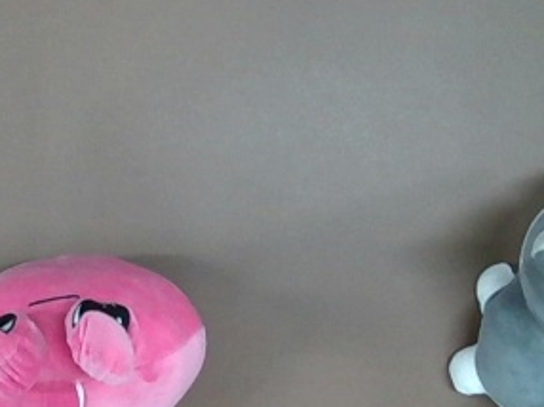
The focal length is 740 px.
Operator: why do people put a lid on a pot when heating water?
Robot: the lid keeps the heat in, so the water boils faster.
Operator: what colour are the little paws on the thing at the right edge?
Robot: they're white.
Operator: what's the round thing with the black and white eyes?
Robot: it's a stuffed plush toy.
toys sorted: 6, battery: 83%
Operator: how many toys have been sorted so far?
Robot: 6 toys have been sorted so far.
Operator: Would the pink toy at 75,358 be more than 20cm from the camera in this shot? Write 1 for yes and 0 for no.
Robot: 1
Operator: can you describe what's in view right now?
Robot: there are two plush toys on a plain grey-brown surface, both partly cut off by the edges of the view. a round pink one is at the lower left and a grey one with white paws is at the lower right. the space between them is empty.
